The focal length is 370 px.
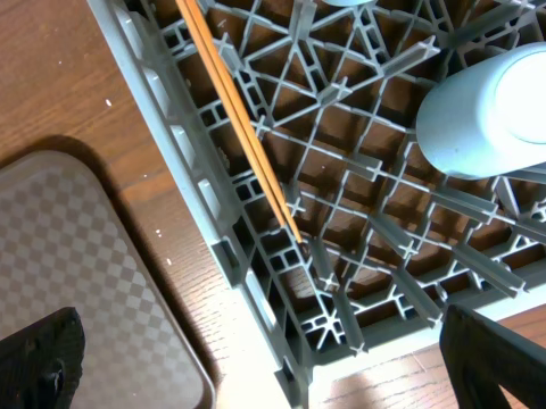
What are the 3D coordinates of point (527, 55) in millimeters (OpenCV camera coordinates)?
(121, -71, 180)

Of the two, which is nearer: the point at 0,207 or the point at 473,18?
the point at 473,18

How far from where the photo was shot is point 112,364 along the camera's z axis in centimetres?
35.3

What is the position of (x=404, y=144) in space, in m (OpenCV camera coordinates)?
(0.102, -0.047, 0.294)

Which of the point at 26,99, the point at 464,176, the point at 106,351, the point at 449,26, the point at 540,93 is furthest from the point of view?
the point at 106,351

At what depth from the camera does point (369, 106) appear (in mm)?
295

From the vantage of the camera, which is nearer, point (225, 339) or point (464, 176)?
point (464, 176)

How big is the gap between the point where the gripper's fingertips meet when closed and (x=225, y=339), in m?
0.273

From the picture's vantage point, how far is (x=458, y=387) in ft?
0.294

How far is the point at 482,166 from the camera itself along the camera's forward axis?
213 millimetres

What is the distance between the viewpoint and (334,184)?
31.1cm

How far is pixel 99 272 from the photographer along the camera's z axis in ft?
1.096

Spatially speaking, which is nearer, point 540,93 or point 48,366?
point 48,366

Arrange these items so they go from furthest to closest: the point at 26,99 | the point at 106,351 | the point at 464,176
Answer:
the point at 106,351
the point at 26,99
the point at 464,176

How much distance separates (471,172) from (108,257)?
29.7 centimetres

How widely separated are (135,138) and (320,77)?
16.2cm

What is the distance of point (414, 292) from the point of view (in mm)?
282

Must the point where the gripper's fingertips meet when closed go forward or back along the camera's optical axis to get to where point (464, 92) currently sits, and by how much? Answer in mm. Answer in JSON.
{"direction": "forward", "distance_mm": 108}

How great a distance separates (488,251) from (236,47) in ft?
0.881

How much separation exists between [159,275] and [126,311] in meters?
0.049

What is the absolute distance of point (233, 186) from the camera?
0.298 metres

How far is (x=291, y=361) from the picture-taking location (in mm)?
264

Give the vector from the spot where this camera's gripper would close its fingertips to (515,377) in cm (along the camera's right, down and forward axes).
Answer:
(5.0, -0.2, -2.4)

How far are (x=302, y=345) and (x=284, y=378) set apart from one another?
6.1 centimetres

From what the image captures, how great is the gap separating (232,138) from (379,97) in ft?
0.387

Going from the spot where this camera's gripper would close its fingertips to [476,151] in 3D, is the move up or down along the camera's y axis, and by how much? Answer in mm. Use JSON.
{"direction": "up", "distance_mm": 63}

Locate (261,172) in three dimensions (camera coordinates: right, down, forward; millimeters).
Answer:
(-10, -25, 291)
